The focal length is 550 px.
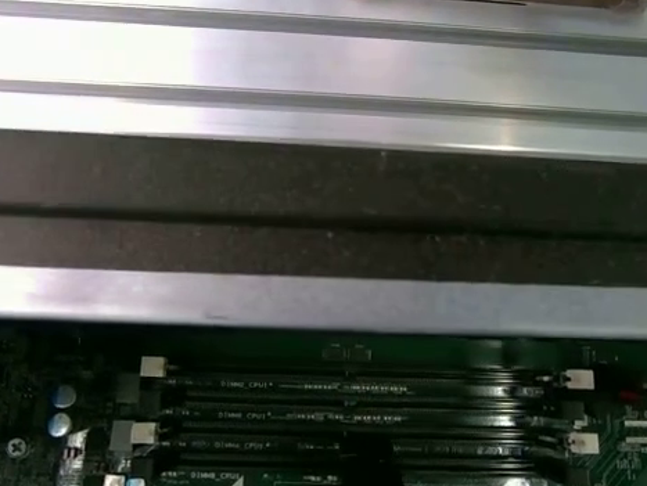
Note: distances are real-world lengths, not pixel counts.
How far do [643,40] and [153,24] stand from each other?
23.5 centimetres

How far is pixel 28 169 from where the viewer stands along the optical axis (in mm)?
54

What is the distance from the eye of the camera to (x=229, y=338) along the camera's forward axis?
0.198 metres

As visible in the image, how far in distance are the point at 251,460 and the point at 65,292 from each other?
0.152 m

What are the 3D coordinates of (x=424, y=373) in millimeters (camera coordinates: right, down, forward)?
(36, 47, 196)

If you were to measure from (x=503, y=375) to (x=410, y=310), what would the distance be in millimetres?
157

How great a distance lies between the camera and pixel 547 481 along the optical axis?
0.621 feet

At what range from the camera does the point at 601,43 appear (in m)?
0.257

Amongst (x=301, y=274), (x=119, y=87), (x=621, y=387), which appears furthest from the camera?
(x=119, y=87)

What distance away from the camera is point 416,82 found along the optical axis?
25.1cm

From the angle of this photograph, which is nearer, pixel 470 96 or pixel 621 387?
pixel 621 387

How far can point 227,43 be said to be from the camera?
9.82 inches

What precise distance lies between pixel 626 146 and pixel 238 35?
7.41 inches

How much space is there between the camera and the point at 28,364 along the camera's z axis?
195 mm

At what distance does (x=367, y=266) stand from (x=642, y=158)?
24.7 centimetres

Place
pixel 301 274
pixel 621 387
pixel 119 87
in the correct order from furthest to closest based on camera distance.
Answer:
pixel 119 87
pixel 621 387
pixel 301 274

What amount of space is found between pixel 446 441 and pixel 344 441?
0.036m

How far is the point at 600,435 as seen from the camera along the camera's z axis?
195 millimetres

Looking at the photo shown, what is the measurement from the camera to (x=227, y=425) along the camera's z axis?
0.191m

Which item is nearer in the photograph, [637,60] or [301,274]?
[301,274]

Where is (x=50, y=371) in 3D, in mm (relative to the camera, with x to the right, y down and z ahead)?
(-95, 45, 194)

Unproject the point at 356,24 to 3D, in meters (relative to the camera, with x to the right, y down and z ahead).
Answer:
(0.016, -0.102, 0.253)

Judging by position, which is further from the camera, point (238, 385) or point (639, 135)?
point (639, 135)
